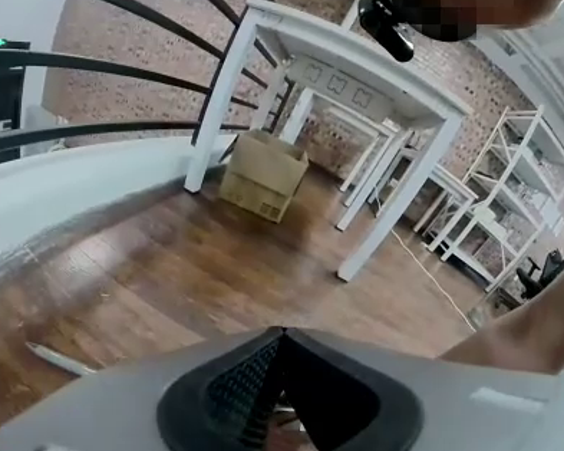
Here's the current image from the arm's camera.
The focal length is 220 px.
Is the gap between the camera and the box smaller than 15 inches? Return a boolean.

false

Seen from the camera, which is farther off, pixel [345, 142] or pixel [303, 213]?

pixel [345, 142]

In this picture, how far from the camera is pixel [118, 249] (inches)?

19.0

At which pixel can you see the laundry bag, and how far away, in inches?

not in frame

